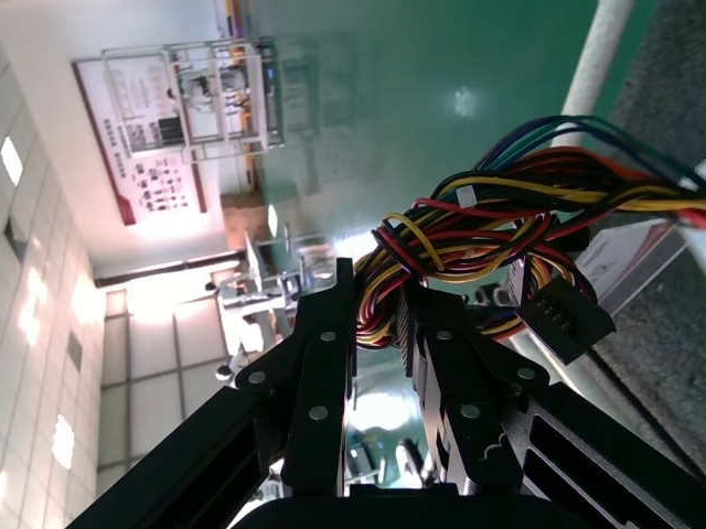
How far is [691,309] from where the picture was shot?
0.498 metres

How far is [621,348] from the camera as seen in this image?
587 millimetres

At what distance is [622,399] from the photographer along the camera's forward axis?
0.596 meters

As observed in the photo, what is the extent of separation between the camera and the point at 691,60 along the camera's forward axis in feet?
1.459

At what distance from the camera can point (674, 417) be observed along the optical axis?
0.547 m

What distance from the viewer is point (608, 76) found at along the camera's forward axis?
0.519 meters

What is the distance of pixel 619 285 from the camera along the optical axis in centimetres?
54.9

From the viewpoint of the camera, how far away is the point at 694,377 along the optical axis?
1.684 ft
